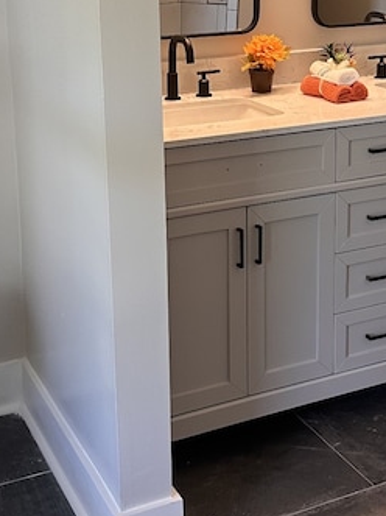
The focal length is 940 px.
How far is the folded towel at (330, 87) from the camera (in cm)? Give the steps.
Endpoints: (300, 86), (368, 94)
True size: about 19.5 cm
Size in the image = sqrt((368 - 300)^2 + (94 - 86)^2) = 68 px
Distance from the camera = focal length * true size / size in the image = 940 * 19.5 / 68 = 269.6 cm
